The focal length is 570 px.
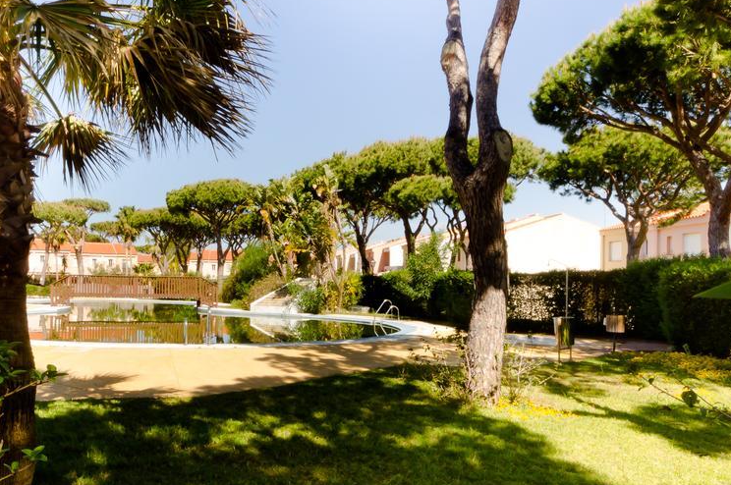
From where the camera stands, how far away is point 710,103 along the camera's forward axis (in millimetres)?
13136

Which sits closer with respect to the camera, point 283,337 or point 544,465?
point 544,465

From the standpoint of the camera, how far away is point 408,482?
13.7 ft

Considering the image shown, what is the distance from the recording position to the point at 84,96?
462 cm

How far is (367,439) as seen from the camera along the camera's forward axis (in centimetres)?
508

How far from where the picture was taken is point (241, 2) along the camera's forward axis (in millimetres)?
4559

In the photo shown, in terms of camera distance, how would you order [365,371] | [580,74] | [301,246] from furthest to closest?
[301,246]
[580,74]
[365,371]

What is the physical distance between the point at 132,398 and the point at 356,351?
430 cm

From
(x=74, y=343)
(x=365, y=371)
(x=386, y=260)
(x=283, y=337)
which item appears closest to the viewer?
(x=365, y=371)

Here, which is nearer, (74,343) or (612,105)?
(74,343)

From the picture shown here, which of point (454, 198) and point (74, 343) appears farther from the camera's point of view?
point (454, 198)

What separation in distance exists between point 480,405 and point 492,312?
99 centimetres

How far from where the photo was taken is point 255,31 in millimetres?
4692

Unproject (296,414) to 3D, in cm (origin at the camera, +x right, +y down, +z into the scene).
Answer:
(-68, 168, 568)

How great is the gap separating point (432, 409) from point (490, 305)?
1288 mm

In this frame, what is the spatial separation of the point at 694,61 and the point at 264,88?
421 inches

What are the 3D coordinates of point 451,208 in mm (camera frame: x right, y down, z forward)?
(3728, -1499, 25037)

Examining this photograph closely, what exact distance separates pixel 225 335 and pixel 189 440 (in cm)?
806

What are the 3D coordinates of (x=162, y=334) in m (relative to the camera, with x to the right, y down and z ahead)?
(-4.42, 1.99, 12.46)

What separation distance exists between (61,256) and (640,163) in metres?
53.7

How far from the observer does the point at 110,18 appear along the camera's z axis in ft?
12.1

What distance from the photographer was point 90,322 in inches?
510

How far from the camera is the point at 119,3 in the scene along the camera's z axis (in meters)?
3.81
